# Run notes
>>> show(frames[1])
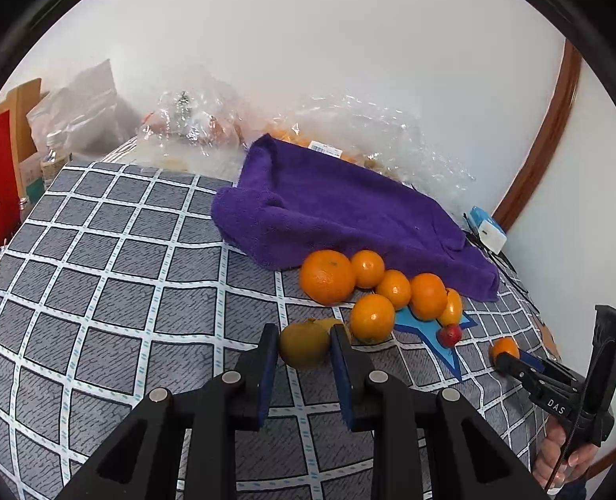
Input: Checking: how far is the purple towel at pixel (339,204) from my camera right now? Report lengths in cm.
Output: 30.1 cm
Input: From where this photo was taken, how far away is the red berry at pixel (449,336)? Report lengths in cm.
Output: 17.6 cm
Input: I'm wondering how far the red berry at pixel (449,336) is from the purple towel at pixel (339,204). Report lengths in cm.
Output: 19.9 cm
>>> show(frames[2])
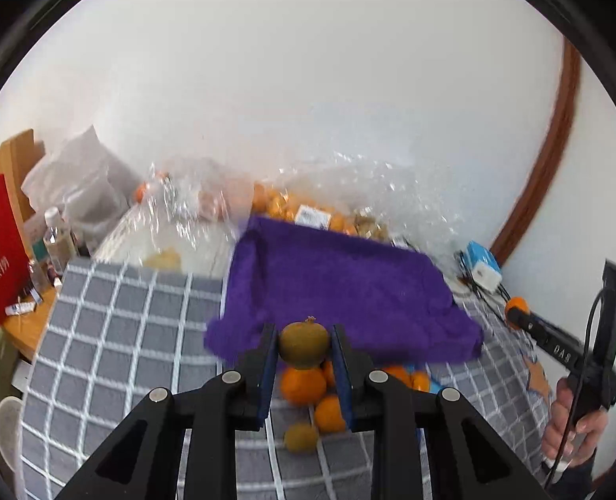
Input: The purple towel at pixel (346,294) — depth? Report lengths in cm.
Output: 32.3 cm
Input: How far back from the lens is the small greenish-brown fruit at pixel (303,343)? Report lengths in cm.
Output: 10.6 cm
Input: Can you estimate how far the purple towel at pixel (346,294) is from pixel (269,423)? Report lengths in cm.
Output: 19.8 cm
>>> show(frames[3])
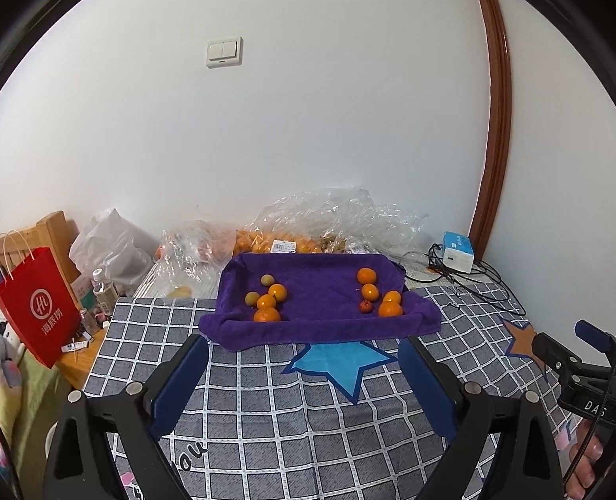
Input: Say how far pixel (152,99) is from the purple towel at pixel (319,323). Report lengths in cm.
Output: 67.8 cm
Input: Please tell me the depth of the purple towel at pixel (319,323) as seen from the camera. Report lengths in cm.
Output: 34.2 cm
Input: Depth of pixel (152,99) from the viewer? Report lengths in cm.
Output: 45.5 cm
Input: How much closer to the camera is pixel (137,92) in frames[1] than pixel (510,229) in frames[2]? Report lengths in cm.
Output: 21.9 cm
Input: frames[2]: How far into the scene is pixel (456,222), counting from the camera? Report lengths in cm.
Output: 47.6 cm
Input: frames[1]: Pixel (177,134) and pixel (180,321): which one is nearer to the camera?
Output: pixel (180,321)
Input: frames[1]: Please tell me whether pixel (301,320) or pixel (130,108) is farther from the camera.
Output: pixel (130,108)
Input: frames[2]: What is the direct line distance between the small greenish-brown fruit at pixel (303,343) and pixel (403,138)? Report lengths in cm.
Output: 49.2 cm
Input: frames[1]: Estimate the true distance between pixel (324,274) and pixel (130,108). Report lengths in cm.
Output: 57.1 cm
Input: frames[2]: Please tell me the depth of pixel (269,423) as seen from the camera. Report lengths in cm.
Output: 16.8 cm
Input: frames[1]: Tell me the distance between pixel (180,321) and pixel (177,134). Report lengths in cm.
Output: 24.8 cm
